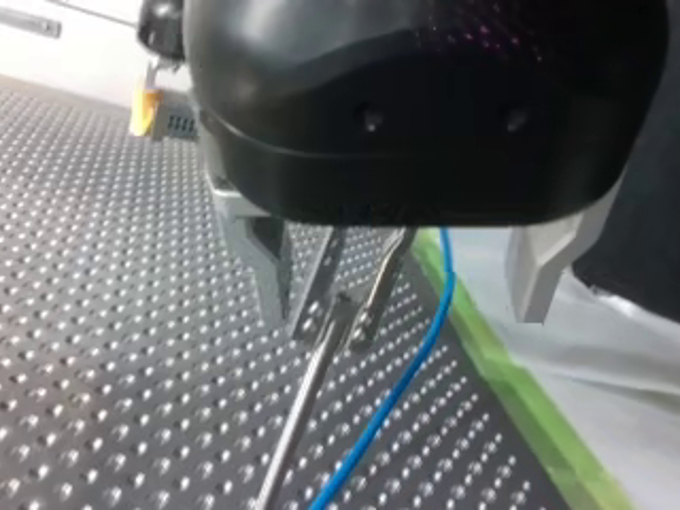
I need to know which is nearer the camera, the spot at pixel (x=341, y=362) or the spot at pixel (x=175, y=207). Should be the spot at pixel (x=341, y=362).
In this picture, how far from the camera is the spot at pixel (x=447, y=345)? [m] 0.504 m.
Camera-to-spot at pixel (x=668, y=77) range? [m] I'd say 0.785 m.
Distance from the spot at pixel (x=657, y=283) to the spot at pixel (x=668, y=77)? [m] Approximately 0.253 m.
depth from camera for the spot at pixel (x=657, y=283)
[m] Approximately 0.811 m.
I'd like the distance from the camera to the spot at pixel (x=449, y=338). [m] Roughly 0.515 m.
I'd like the distance from the camera to the spot at pixel (x=158, y=375). [m] Roughly 0.357 m.
